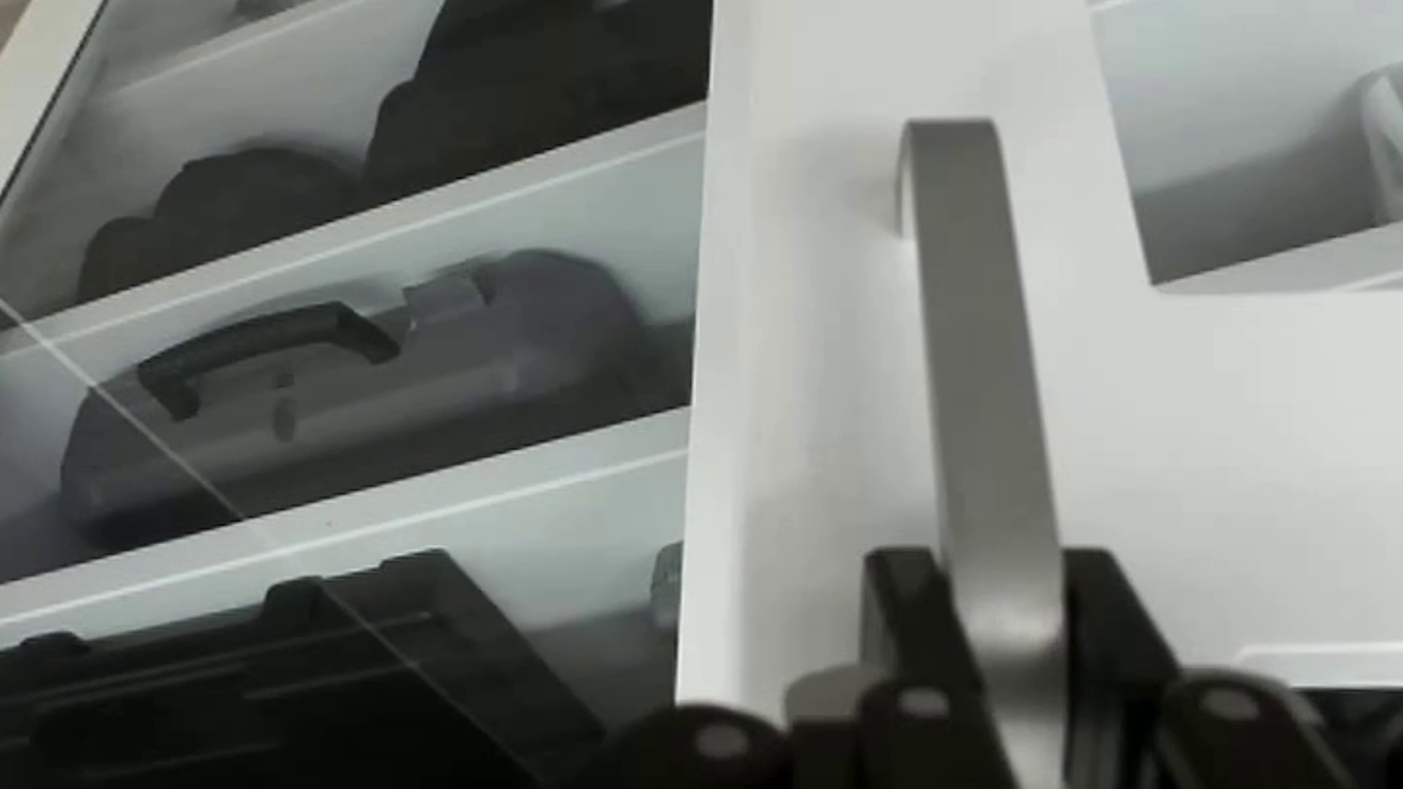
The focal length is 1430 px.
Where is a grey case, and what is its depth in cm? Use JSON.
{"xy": [318, 402], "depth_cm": 75.4}
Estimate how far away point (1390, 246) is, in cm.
49.0
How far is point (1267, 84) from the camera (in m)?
0.664
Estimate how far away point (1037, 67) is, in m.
0.247
